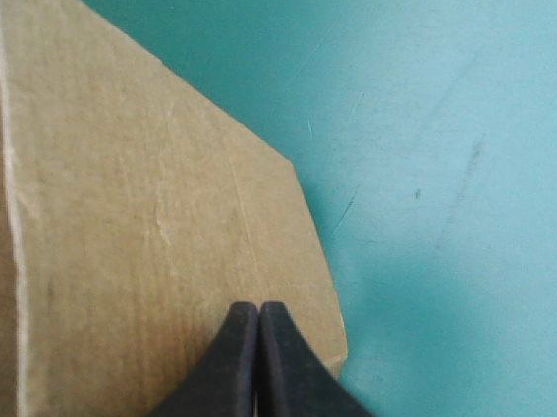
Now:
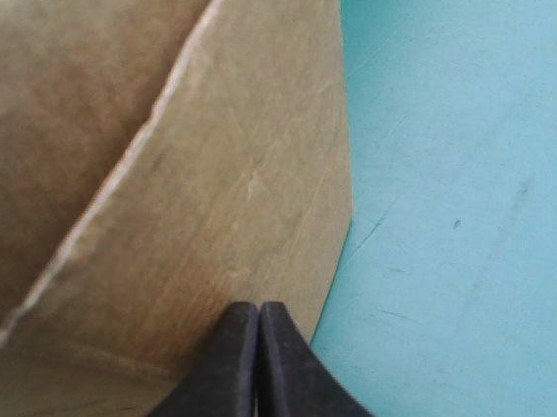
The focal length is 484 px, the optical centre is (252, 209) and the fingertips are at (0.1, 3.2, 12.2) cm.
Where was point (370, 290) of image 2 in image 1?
[351, 262]
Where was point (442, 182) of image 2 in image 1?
[402, 156]
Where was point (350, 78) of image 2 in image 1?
[311, 57]
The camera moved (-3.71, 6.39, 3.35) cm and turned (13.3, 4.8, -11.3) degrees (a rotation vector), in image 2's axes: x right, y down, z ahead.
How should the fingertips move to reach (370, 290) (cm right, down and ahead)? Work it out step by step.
Match in image 1: (351, 262)
Lens distortion: small
With the camera's turn undone = (351, 262) rotated by (-13.3, -4.8, 11.3) degrees = (290, 394)
Parallax in y = 394 - 290 = 104 px
Pixels from centre = 394 - 209 = 185 px
Depth = (focal length * move down - pixels from centre * move ahead) / parallax = (484 * 6.39 - 185 * 3.35) / 104 = (3092.76 - 619.75) / 104 = 2473.01 / 104 = 23.8 cm
Right of the camera = (x - centre x) * depth / focal length = (370 - 252) * 23.8 / 484 = 5.8 cm
Down from the camera = (y - centre y) * depth / focal length = (290 - 209) * 23.8 / 484 = 4.0 cm
From the fingertips = (right, down, depth) - fingertips = (5.8, 4.0, 23.8) - (0.1, 3.2, 12.2) = (5.7, 0.8, 11.6) cm
Is that point where the fingertips would close? no
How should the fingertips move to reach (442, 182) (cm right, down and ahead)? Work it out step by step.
Match in image 1: (402, 156)
Lens distortion: small
With the camera's turn undone = (402, 156) rotated by (-13.3, -4.8, 11.3) degrees = (356, 294)
Parallax in y = 294 - 182 = 112 px
Pixels from centre = 294 - 209 = 85 px
Depth = (focal length * move down - pixels from centre * move ahead) / parallax = (484 * 6.39 - 85 * 3.35) / 112 = (3092.76 - 284.75) / 112 = 2808.01 / 112 = 25.1 cm
Right of the camera = (x - centre x) * depth / focal length = (442 - 252) * 25.1 / 484 = 9.9 cm
Down from the camera = (y - centre y) * depth / focal length = (182 - 209) * 25.1 / 484 = -1.4 cm
From the fingertips = (right, down, depth) - fingertips = (9.9, -1.4, 25.1) - (0.1, 3.2, 12.2) = (9.8, -4.6, 12.9) cm
Is that point where the fingertips would close? no
